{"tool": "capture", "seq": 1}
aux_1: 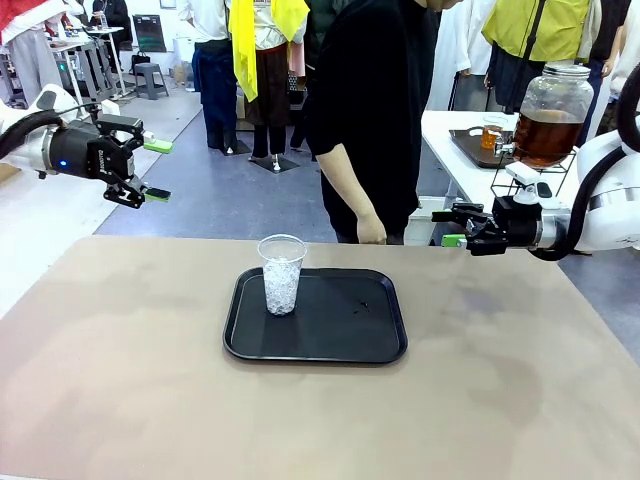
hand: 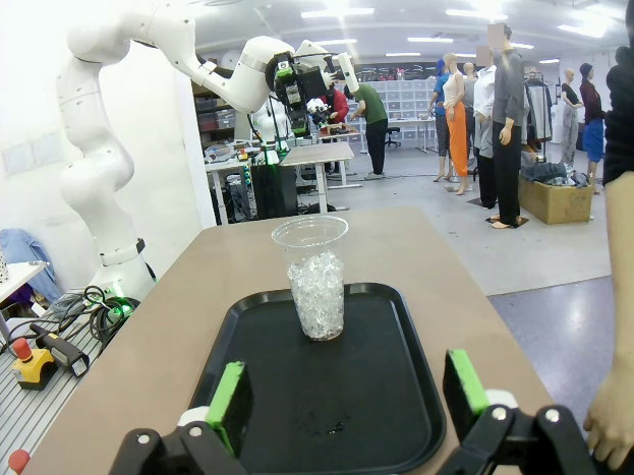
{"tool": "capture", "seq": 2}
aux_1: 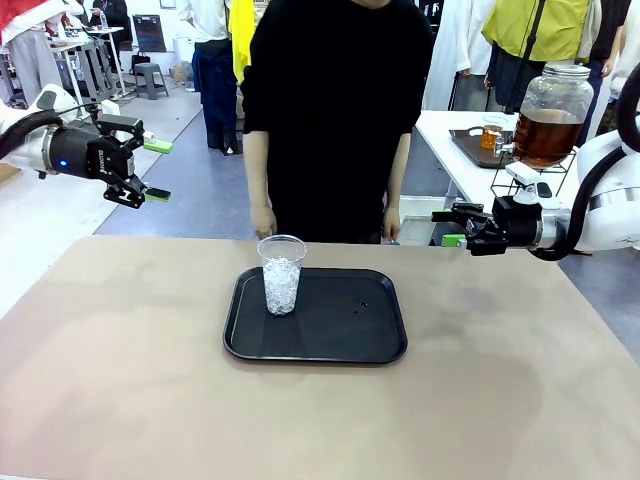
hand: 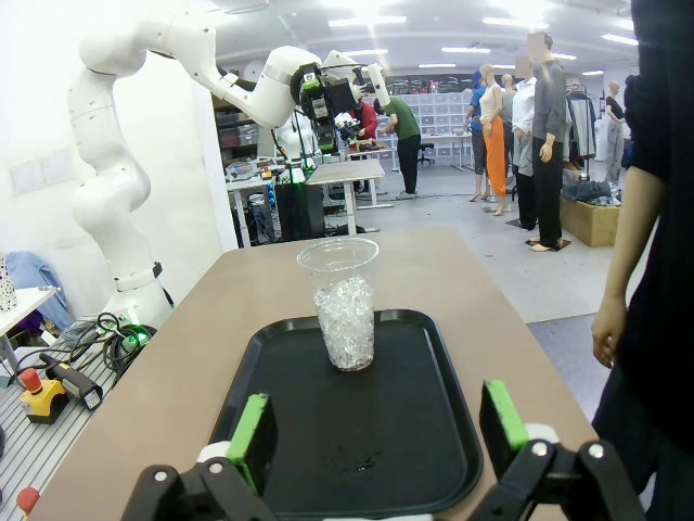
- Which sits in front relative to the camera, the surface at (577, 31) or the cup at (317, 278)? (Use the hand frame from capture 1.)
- The cup at (317, 278) is the nearer one.
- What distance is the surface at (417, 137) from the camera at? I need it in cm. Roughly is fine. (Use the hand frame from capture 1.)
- It's roughly 600 cm from the lens.
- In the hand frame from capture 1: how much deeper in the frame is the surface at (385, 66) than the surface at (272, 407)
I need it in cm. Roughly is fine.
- That's about 518 cm.
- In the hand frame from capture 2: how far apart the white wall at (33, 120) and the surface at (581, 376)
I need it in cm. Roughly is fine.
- My estimate is 326 cm.
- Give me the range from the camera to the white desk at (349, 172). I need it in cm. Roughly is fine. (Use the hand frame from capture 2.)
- The white desk at (349, 172) sits about 315 cm away.
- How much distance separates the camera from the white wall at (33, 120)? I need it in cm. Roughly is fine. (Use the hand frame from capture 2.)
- Depth: 168 cm.
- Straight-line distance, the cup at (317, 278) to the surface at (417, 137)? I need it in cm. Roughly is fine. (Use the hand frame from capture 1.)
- My estimate is 609 cm.
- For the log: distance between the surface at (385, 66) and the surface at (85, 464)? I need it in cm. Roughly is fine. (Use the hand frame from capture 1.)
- Approximately 620 cm.
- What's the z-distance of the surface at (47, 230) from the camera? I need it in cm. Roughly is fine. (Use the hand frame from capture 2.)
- It's roughly 197 cm from the lens.
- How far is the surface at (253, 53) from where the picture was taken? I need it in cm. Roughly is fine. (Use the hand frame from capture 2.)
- I'd say 533 cm.
